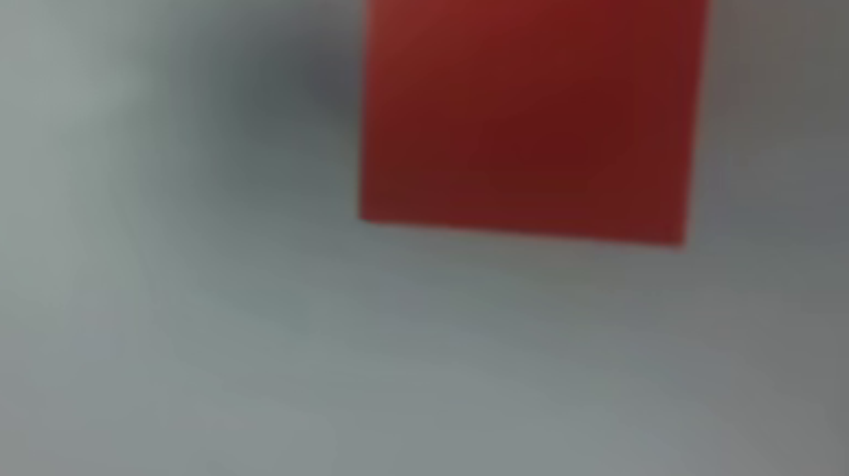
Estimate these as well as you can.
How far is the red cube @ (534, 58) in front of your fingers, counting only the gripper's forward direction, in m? 0.043 meters
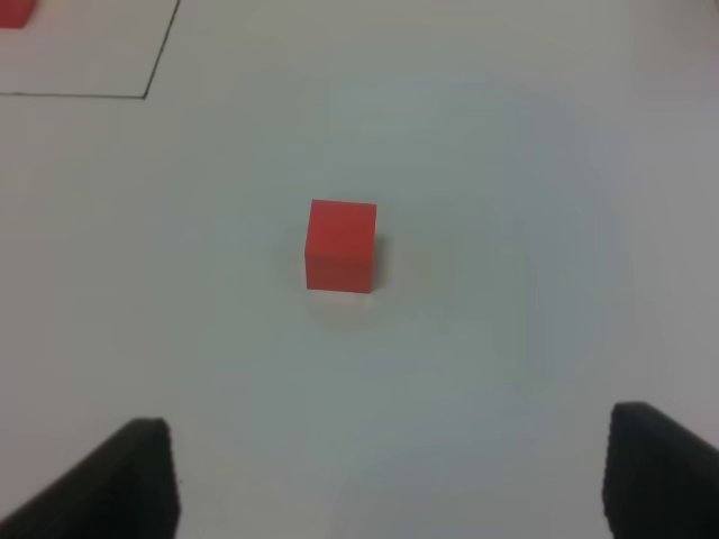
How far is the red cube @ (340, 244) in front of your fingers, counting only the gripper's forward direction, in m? 0.271 meters
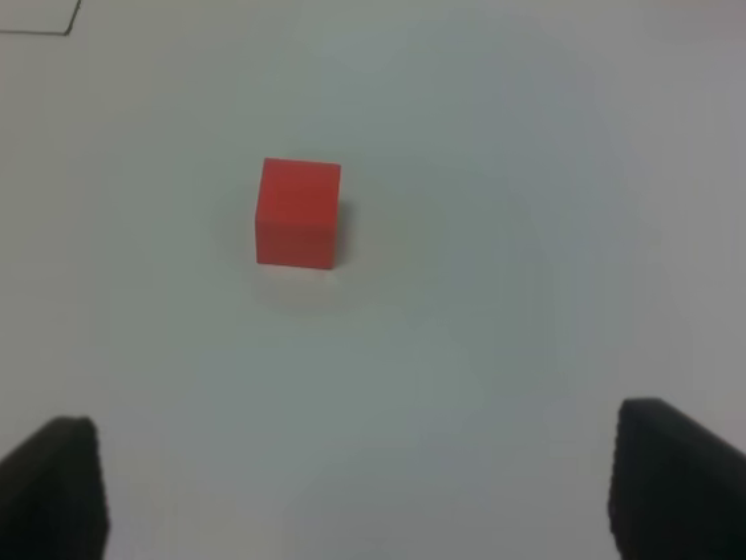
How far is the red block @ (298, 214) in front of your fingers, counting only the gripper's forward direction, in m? 0.269 meters
